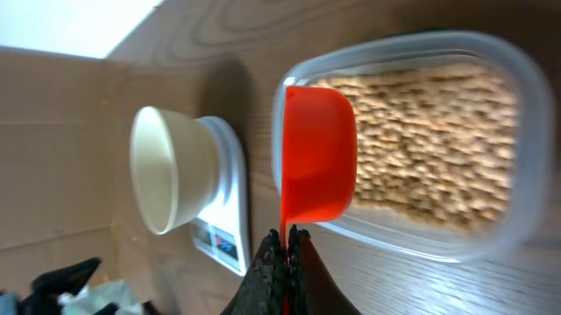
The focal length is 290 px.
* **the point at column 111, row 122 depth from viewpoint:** 94 centimetres
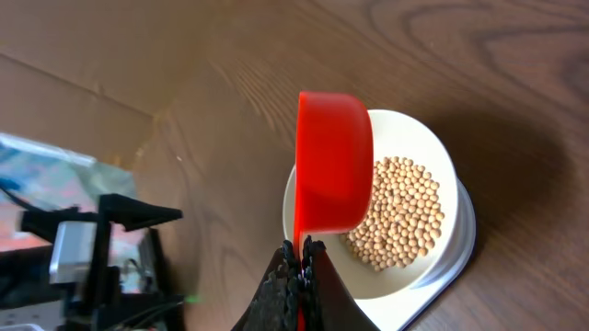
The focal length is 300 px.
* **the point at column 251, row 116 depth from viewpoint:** 59 centimetres
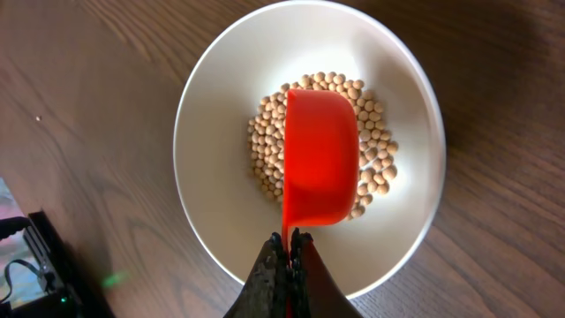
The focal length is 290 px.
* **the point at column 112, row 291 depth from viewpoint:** 44 centimetres
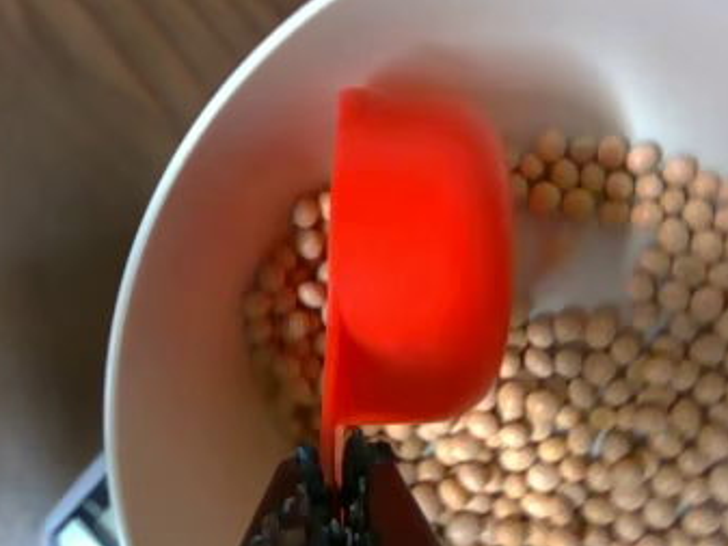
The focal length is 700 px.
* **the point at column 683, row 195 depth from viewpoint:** 16 centimetres
